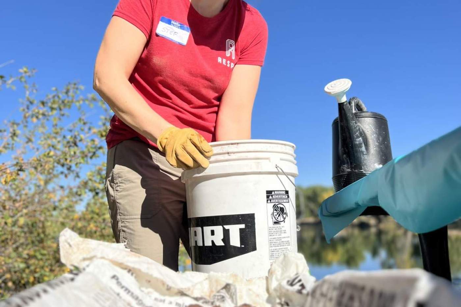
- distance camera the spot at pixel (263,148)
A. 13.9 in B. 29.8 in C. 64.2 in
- C
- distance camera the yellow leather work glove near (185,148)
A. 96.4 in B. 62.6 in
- B
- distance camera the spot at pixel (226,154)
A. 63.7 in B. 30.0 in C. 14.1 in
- A
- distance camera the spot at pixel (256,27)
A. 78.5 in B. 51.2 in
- A
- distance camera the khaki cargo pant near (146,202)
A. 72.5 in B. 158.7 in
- A
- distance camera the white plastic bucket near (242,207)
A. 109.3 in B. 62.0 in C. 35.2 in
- B
